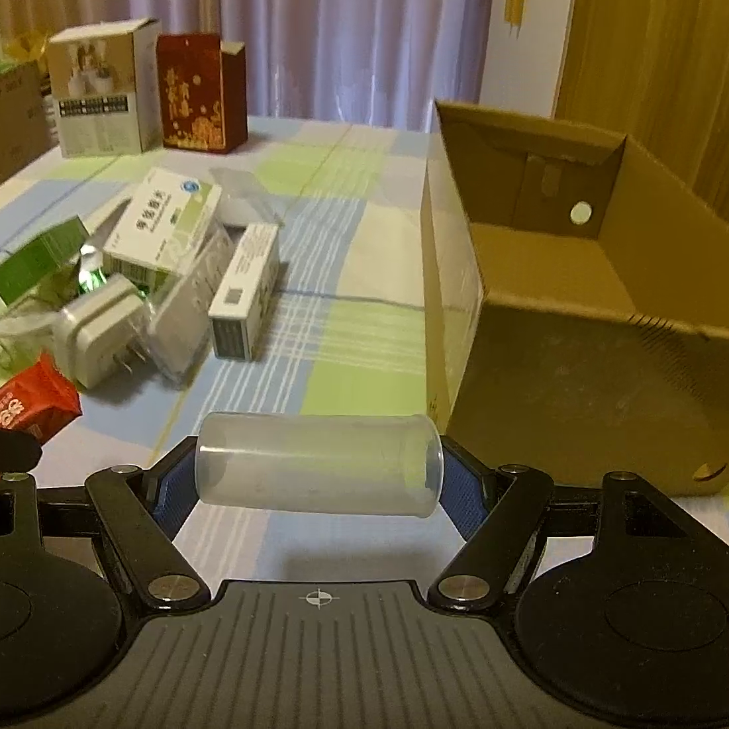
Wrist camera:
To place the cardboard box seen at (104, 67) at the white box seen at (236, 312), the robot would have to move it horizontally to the right in the image.
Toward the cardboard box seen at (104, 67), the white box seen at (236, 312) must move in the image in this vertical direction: up.
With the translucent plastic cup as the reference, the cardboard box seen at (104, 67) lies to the left in the picture.
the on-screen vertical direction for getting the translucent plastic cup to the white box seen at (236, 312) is up
